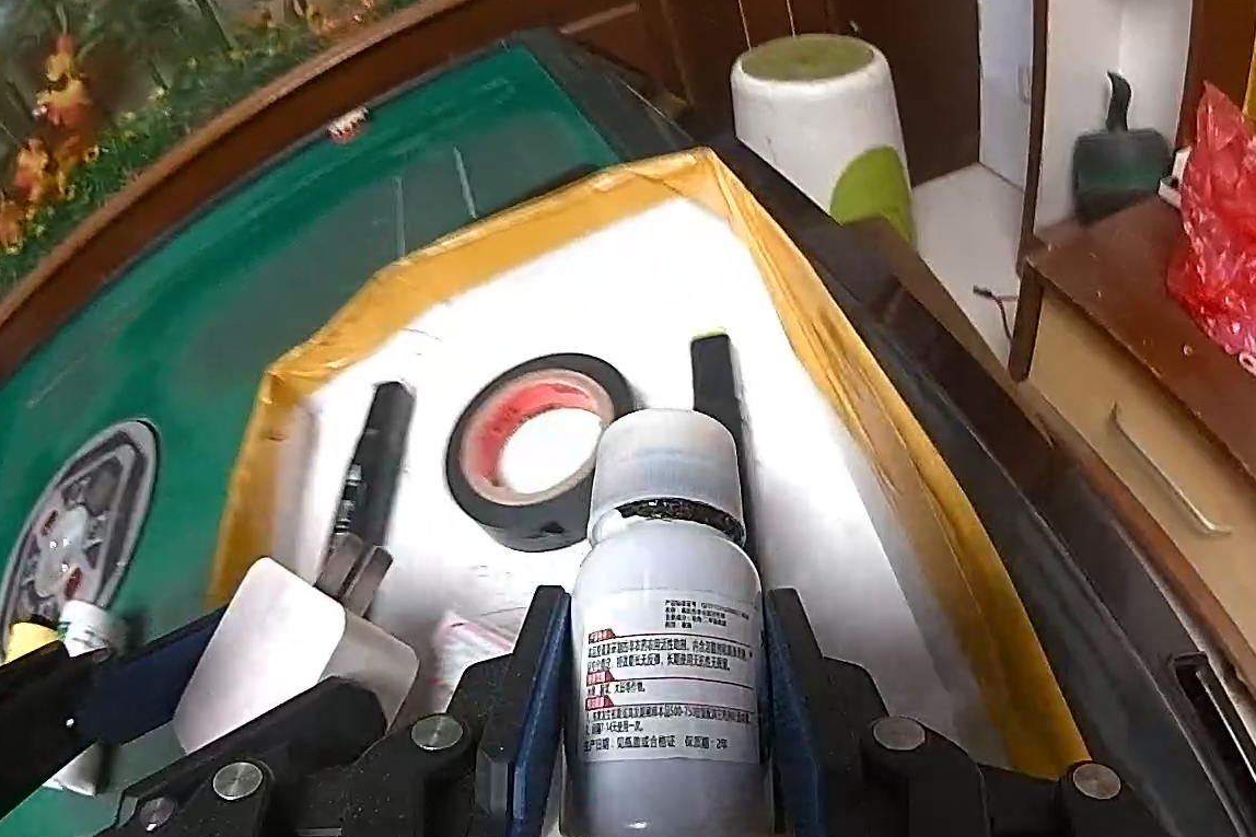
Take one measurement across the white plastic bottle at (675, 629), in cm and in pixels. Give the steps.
True size ≈ 3.0 cm
Edges: (573, 629), (760, 629)
Size in the image = 760 - 573 = 187 px
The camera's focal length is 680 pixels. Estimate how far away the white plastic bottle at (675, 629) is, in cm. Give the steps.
Depth = focal length · true size / size in the image = 680 · 3.0 / 187 = 10.9 cm
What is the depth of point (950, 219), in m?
1.342
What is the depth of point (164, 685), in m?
0.116
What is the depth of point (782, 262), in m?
0.177
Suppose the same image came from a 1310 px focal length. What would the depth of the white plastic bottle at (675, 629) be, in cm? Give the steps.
Depth = focal length · true size / size in the image = 1310 · 3.0 / 187 = 21.0 cm
